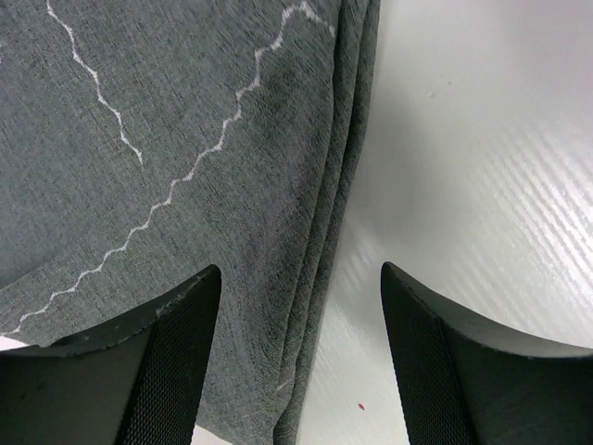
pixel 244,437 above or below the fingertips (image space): Below.
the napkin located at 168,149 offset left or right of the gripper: Left 6.4 cm.
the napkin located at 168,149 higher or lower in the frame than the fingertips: Higher.
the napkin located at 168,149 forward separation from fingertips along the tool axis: 6.2 cm.
